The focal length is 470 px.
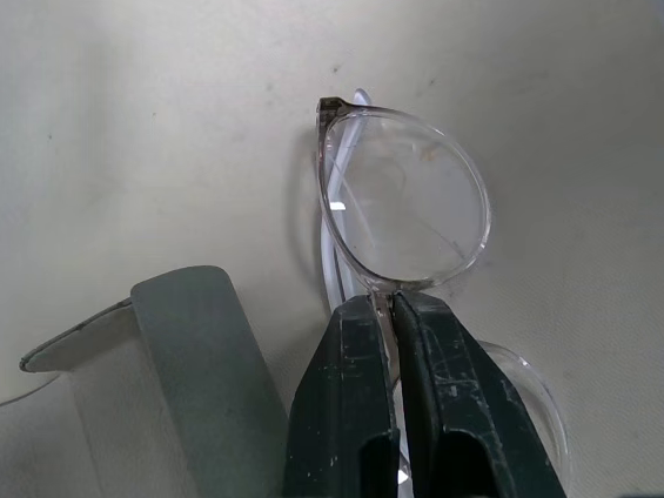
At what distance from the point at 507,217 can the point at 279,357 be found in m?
0.069

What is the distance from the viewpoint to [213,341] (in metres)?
0.105

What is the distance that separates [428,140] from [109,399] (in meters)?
0.112

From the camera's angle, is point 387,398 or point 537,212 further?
point 537,212

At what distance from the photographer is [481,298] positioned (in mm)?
114

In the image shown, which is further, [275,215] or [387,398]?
[275,215]

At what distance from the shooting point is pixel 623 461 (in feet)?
0.330

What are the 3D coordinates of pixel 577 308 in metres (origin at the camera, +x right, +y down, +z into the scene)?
(0.059, 0.014, 0.109)

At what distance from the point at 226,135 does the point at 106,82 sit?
0.047 metres

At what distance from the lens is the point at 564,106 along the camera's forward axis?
0.120 meters

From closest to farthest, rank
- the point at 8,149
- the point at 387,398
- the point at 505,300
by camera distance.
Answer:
the point at 387,398 → the point at 505,300 → the point at 8,149

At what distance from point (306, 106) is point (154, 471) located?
0.108 m

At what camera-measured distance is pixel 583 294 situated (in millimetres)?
110

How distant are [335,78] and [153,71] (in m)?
0.059

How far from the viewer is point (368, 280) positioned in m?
0.122

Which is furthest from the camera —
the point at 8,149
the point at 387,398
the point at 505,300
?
the point at 8,149

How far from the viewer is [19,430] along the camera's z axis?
12.7 cm

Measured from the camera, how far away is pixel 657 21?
0.120 meters

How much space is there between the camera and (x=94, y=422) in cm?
12.5

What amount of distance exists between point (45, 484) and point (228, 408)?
65 millimetres

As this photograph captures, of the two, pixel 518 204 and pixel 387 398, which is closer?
pixel 387 398

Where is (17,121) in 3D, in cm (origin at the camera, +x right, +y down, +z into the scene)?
(-10.4, -4.2, 15.2)

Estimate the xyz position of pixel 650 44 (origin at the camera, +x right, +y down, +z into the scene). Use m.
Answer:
(0.083, -0.054, 0.119)
